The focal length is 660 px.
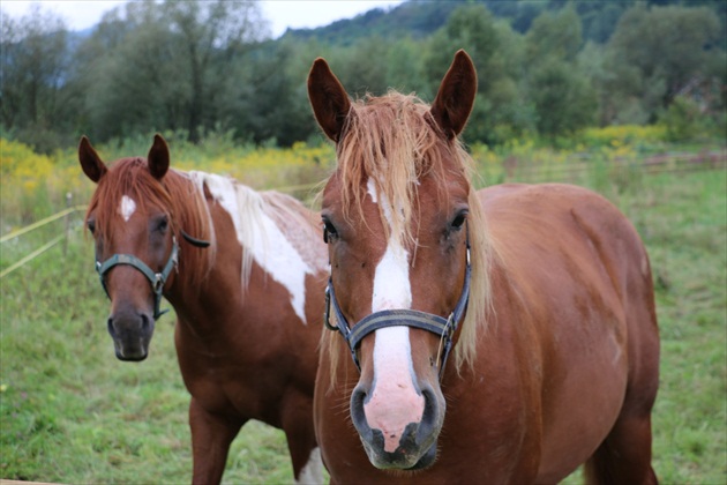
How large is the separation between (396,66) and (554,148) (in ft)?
26.5

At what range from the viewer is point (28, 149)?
10453 millimetres

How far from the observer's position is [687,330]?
20.1ft

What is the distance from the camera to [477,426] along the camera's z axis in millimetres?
1768

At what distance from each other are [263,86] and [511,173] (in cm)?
1691

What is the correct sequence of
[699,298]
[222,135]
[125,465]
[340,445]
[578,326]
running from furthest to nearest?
[222,135] > [699,298] > [125,465] > [578,326] > [340,445]

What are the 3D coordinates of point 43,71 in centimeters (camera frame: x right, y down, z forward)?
(-770, -412, 1591)

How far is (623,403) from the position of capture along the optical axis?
9.62 ft

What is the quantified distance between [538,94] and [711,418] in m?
27.9

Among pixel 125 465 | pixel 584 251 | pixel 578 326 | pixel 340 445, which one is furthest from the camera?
pixel 125 465

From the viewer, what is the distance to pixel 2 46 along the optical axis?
12156 mm

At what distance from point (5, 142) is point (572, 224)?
8615 mm

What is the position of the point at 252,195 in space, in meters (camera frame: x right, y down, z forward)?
(-0.56, -0.23, 3.32)

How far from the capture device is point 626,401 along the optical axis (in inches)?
115

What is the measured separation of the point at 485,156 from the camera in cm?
1513

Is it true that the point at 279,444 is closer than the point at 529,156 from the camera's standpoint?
Yes

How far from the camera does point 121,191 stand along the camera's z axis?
2.80 m

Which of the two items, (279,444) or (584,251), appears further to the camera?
(279,444)

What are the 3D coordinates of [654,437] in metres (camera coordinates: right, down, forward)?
(1.87, 1.25, 4.25)

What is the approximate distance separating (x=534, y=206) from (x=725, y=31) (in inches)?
2099

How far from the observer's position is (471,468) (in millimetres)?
1771

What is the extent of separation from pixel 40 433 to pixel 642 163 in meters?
15.1

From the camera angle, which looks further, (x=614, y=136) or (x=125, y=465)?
(x=614, y=136)
